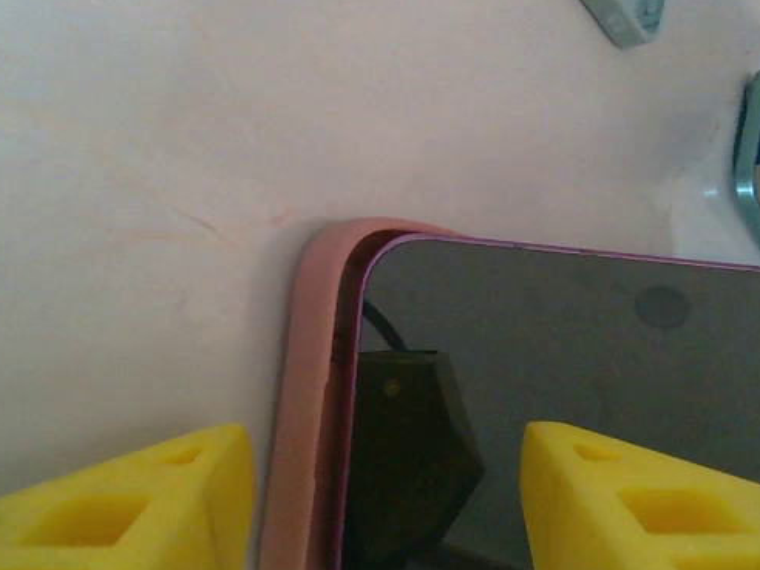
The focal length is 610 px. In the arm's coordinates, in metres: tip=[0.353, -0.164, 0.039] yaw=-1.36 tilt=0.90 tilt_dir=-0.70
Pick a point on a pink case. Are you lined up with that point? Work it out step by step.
Pink case: pixel (305, 487)
Going straight down, the gripper lands at: (345, 441)
Error right in the picture ≈ -0.005 m
Error up in the picture ≈ -0.007 m
Picture right, in the arm's axes = (cos(yaw), sin(yaw)) = (cos(-1.36), sin(-1.36)) = (0.209, -0.978)
Picture up, in the arm's axes = (-sin(yaw), cos(yaw)) = (0.978, 0.209)
Move = error right · picture right + error up · picture up = -0.005 · (0.209, -0.978) + (-0.007) · (0.978, 0.209) = (-0.008, 0.003) m
Target = tip + move = (0.353, -0.164) + (-0.008, 0.003) = (0.345, -0.161) m
Length of the move = √((-0.008)² + 0.003²) = 0.009 m
Lined up (within 0.02 m)? 0.009 < 0.02, so yes
